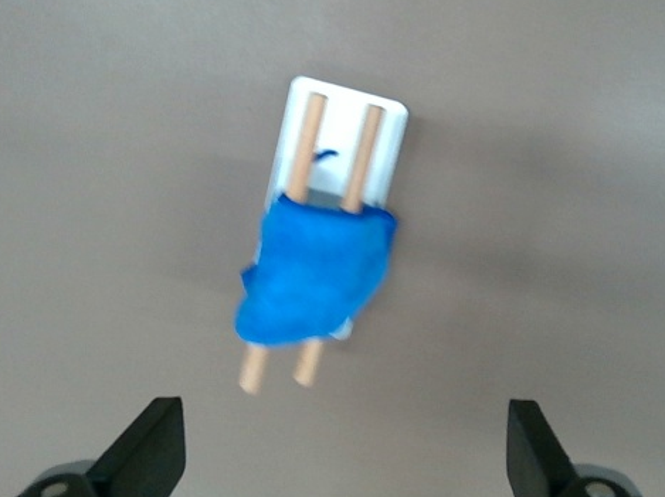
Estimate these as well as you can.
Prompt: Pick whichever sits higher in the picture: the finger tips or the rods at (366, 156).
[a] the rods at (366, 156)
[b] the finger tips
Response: [a] the rods at (366, 156)

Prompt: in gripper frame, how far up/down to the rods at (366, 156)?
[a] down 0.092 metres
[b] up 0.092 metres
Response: [b] up 0.092 metres

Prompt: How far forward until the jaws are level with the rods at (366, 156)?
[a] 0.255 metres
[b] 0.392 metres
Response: [a] 0.255 metres

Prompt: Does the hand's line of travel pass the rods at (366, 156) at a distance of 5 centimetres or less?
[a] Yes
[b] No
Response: [b] No

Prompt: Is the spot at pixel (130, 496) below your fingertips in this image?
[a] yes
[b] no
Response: [a] yes

